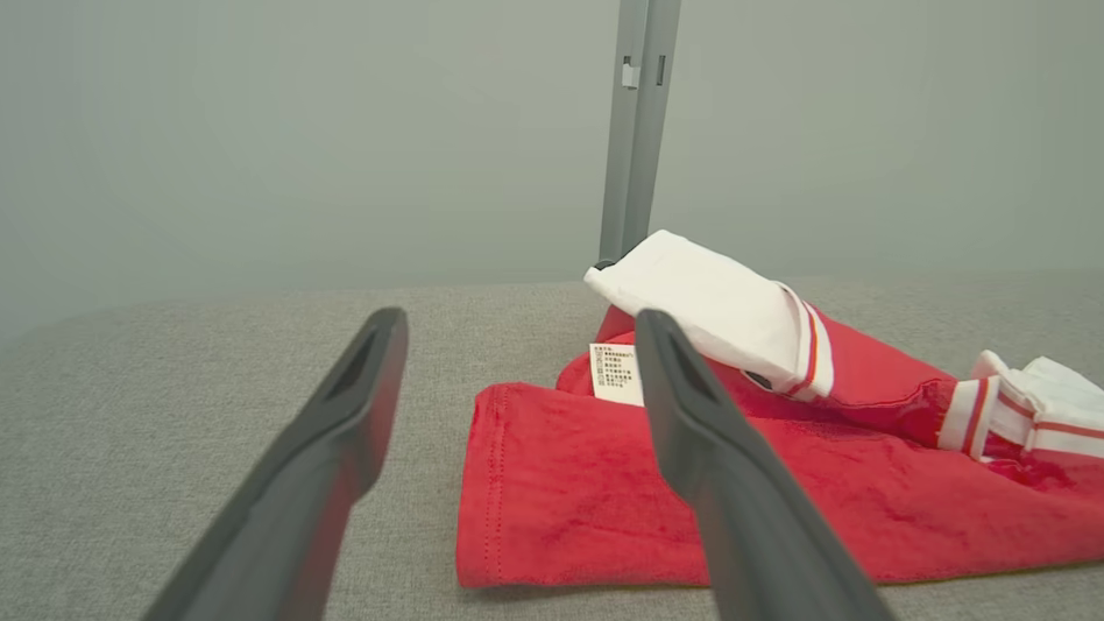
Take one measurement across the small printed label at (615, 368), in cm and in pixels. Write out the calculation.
Actual size ≈ 2.9 cm
Edge pixels: (614, 343), (618, 402)
Size in pixels = √((618 − 614)² + (402 − 343)²) = 59 px
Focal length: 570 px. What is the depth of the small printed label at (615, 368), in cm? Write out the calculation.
Distance = focal length × actual size / size in pixels = 570 × 2.9 / 59 = 28.0 cm
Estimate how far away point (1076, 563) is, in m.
0.233
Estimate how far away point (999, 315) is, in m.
0.419
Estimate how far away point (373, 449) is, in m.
0.085
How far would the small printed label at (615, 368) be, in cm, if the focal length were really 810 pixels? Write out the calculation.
Distance = focal length × actual size / size in pixels = 810 × 2.9 / 59 = 39.8 cm
